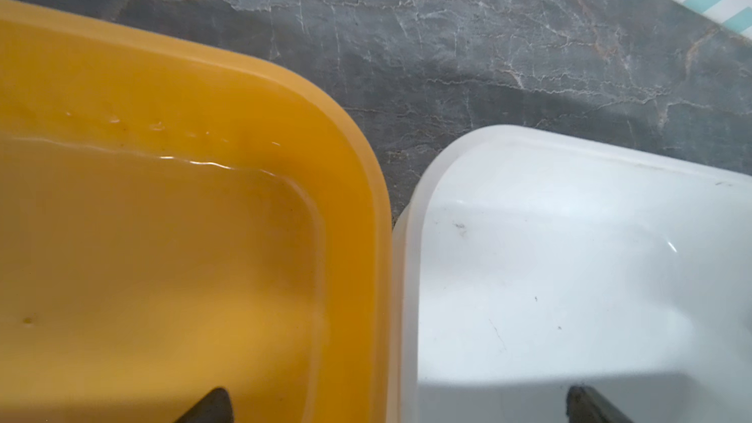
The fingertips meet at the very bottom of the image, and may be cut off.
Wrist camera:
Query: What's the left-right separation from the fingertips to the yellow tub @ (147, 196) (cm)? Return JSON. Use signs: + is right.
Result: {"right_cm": -10.6}
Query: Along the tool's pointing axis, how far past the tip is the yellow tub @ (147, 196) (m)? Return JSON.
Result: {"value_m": 0.071}
